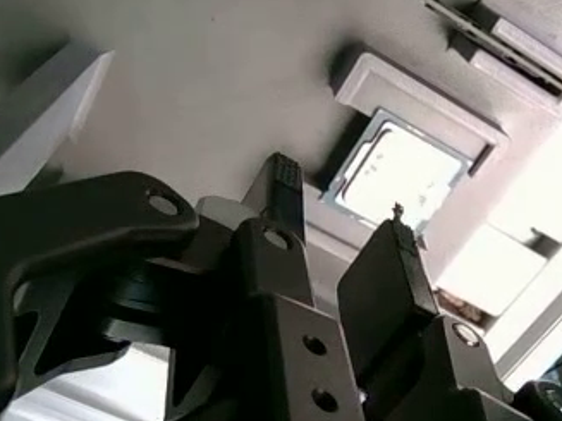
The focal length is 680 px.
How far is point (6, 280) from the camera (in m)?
0.081
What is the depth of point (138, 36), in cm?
21.5
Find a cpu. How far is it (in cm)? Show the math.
Pixel: (392, 174)
Edge pixels: (349, 151), (440, 206)
Apparent size = √((440 − 349)² + (206 − 151)²) = 106 px
Physical size ≈ 3.7 cm
Distance = focal length × physical size ÷ apparent size = 680 × 3.7 ÷ 106 = 23.7 cm
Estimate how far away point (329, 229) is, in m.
0.240
